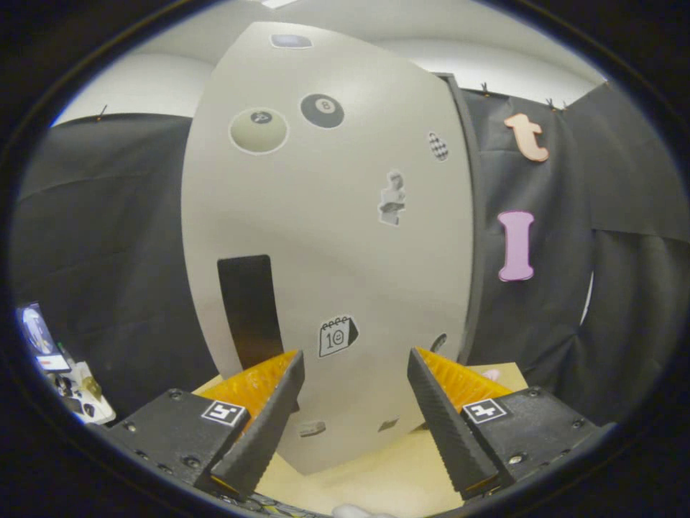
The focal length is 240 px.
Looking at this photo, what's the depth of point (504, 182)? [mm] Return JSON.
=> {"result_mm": 714}
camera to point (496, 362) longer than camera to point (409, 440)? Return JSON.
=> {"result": true}
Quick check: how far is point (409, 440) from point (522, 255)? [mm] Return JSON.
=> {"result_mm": 831}
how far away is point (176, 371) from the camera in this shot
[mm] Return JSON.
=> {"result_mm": 909}
